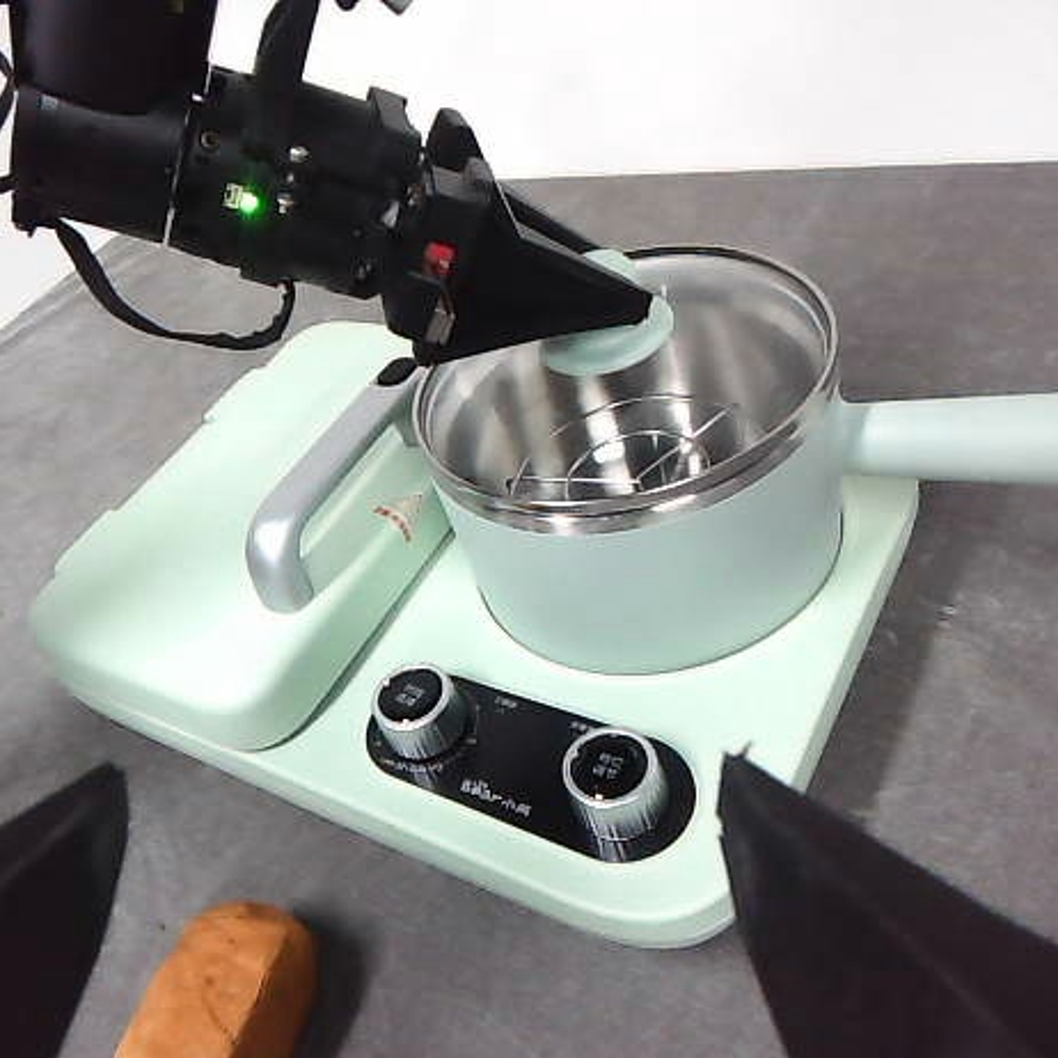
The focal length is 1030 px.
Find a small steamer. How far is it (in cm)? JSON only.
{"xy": [656, 575], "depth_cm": 35.6}
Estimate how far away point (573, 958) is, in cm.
38.2
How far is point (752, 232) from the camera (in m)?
0.69
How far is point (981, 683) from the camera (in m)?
0.41
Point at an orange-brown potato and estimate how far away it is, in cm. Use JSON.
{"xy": [216, 999], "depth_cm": 36.4}
